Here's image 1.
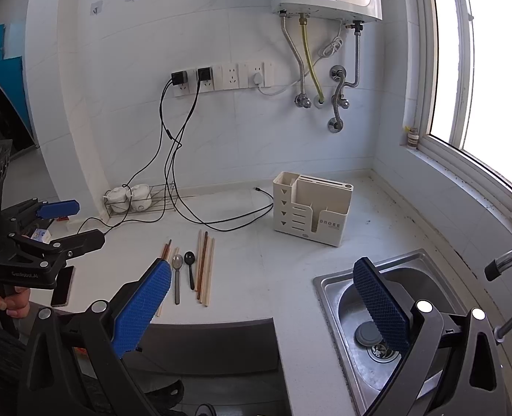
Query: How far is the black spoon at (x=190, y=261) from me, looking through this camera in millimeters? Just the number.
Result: 600
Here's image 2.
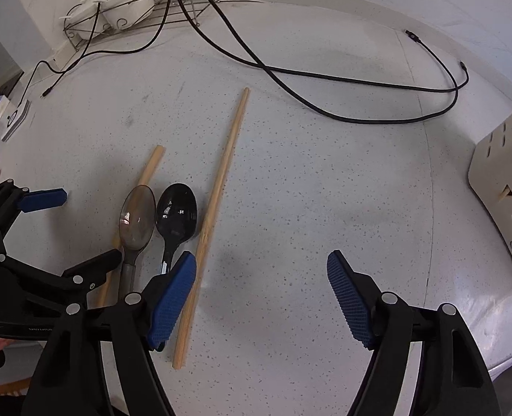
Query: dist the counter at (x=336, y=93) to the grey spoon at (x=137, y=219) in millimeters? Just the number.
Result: 205
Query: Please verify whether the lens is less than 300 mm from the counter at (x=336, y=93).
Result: Yes
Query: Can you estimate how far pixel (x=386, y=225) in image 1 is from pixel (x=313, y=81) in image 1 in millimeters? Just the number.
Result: 562
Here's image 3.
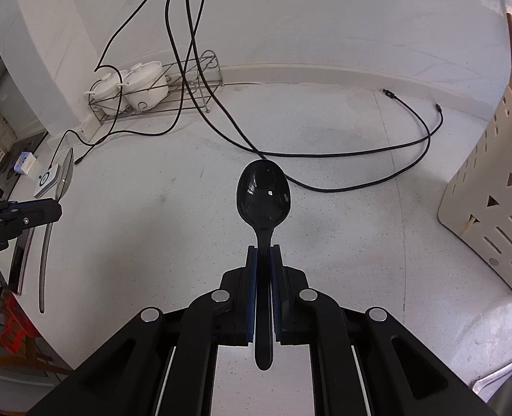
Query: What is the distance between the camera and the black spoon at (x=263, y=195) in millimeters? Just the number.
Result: 133
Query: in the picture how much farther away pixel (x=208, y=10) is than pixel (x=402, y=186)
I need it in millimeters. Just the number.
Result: 38
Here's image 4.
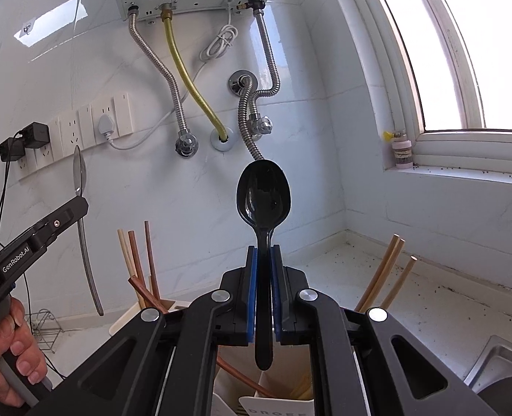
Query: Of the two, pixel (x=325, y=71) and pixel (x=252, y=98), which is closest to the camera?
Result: pixel (x=252, y=98)
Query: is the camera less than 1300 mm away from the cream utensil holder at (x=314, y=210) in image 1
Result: Yes
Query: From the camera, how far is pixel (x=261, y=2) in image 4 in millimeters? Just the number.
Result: 347
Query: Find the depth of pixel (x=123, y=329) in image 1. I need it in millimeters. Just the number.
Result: 64
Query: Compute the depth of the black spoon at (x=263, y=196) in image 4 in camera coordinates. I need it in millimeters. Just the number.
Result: 133
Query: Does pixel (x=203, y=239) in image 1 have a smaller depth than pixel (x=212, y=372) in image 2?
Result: No
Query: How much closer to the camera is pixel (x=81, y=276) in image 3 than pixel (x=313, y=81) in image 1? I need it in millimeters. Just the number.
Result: 457
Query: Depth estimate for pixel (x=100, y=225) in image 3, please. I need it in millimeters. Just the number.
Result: 279
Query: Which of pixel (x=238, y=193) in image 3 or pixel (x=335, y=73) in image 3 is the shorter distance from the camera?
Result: pixel (x=238, y=193) in image 3
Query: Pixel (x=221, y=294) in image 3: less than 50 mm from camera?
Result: No
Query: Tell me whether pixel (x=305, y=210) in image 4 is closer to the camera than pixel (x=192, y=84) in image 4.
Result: No
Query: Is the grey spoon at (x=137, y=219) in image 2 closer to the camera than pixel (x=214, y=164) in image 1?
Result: Yes
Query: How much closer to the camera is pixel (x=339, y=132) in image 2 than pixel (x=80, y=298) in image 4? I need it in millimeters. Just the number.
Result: 226
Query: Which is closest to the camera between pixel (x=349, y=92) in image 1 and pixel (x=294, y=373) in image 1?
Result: pixel (x=294, y=373) in image 1
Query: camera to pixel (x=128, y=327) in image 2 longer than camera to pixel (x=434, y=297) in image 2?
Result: No
